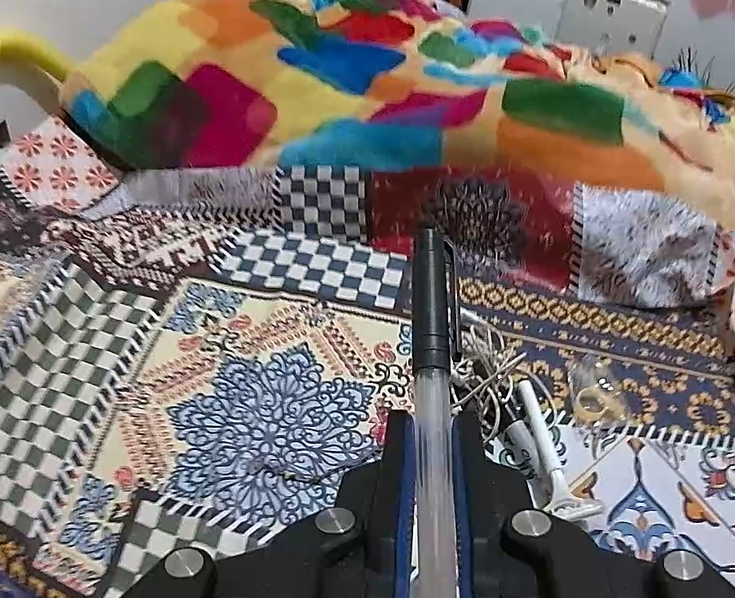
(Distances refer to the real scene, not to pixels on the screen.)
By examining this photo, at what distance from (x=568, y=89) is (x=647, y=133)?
11.5 cm

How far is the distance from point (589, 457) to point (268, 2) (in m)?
0.752

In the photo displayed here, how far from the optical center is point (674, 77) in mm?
928

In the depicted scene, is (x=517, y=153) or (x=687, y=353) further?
(x=517, y=153)

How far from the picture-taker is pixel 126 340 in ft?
1.077

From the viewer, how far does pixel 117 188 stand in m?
0.585

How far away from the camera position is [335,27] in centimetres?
75.2

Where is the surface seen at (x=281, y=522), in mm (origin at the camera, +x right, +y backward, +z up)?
(-50, -246, -121)

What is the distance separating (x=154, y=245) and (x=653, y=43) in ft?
5.597

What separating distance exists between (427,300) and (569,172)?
14.60 inches

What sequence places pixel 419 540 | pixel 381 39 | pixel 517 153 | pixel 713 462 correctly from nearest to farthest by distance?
pixel 419 540
pixel 713 462
pixel 517 153
pixel 381 39

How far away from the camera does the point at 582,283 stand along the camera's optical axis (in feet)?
1.448

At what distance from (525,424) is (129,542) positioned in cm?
24.8

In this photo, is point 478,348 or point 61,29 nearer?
point 478,348

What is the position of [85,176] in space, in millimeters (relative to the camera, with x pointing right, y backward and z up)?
(-383, -567, 161)

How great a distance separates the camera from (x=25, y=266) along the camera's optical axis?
0.362 metres

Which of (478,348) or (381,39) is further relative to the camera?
(381,39)

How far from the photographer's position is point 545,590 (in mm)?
61

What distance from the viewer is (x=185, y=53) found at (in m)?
0.567

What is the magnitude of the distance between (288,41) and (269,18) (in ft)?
0.199

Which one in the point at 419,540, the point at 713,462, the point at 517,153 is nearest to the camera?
the point at 419,540

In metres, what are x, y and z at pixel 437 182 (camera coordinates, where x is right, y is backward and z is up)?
(0.067, -0.466, 0.114)

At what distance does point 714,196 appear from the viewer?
0.432 metres
